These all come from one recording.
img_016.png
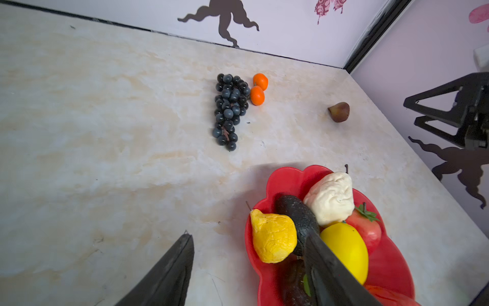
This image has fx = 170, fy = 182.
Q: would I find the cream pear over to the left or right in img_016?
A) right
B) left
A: A
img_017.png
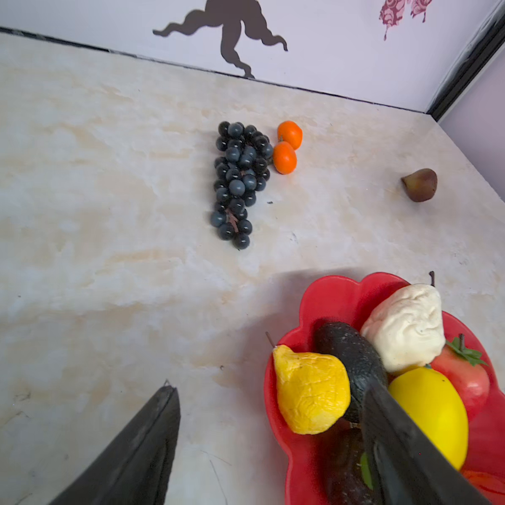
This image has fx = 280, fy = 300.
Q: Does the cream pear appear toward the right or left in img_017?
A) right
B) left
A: A
